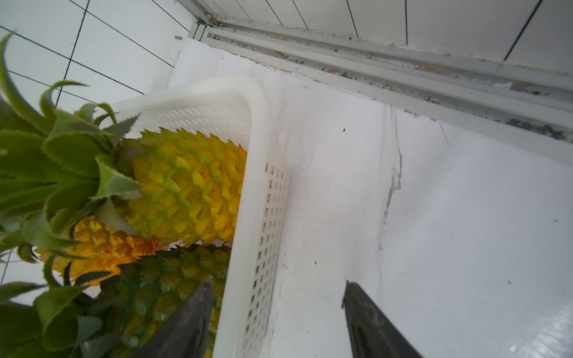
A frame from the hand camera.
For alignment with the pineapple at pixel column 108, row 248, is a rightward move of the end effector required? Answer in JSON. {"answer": false}
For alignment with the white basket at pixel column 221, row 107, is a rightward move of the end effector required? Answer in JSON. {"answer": false}
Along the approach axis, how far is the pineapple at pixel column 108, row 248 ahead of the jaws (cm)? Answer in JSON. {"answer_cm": 4.9}
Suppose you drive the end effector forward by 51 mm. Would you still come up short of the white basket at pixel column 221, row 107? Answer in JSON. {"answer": true}
